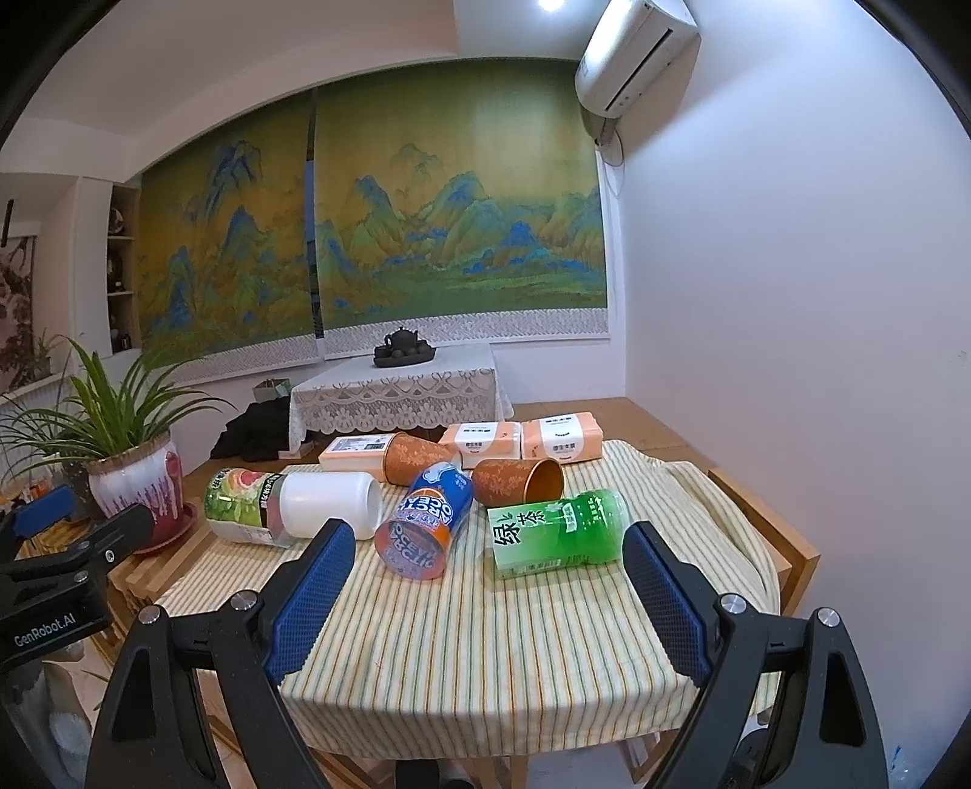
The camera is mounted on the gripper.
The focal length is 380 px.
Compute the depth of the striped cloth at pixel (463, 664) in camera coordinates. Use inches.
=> About 8.8 in from the camera.
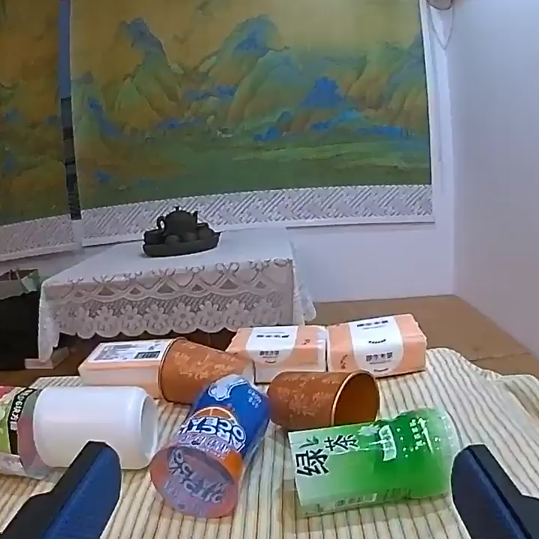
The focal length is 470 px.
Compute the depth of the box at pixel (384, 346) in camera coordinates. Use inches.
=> About 20.1 in from the camera.
